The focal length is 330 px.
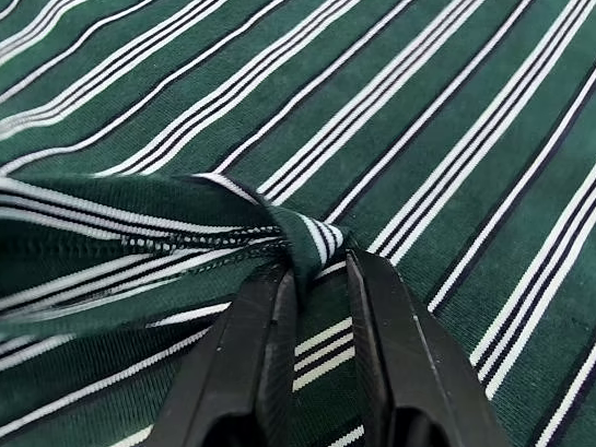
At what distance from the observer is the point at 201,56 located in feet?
0.48

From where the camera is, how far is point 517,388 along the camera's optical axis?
89 mm

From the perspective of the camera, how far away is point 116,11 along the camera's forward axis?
0.525 ft

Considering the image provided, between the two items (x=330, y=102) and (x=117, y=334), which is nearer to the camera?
(x=117, y=334)

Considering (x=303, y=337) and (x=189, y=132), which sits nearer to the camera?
(x=303, y=337)

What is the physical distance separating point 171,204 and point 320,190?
5.2cm

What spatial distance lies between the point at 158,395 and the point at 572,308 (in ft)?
0.40

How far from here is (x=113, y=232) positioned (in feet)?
0.34

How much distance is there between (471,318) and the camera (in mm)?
98

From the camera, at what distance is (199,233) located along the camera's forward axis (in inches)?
4.23

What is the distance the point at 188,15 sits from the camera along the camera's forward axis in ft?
0.52

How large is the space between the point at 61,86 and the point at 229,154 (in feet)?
0.28

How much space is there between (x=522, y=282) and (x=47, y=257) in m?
0.15

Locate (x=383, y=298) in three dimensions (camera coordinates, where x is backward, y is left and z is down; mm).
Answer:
(-70, -18, 16)

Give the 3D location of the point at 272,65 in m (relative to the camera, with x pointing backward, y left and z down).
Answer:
(-0.144, 0.011, -0.066)

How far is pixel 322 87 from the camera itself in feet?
0.45

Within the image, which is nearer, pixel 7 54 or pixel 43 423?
pixel 43 423

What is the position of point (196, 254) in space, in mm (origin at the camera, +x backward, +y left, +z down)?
(-106, 33, 10)

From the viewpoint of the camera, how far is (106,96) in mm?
139

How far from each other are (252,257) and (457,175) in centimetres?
7.9

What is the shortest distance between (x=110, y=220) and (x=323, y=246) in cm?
6.7
